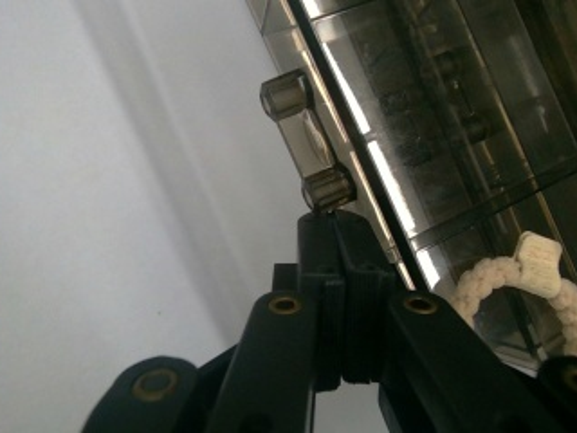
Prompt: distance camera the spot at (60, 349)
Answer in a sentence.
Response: In this image, the depth of the spot at (60, 349) is roughly 6 inches.

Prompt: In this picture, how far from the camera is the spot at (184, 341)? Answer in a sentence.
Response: The camera's distance to the spot at (184, 341) comes out to 6 inches.

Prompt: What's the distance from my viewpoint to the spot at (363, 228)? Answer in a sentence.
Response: Seen from the camera, the spot at (363, 228) lies at a depth of 4 inches.

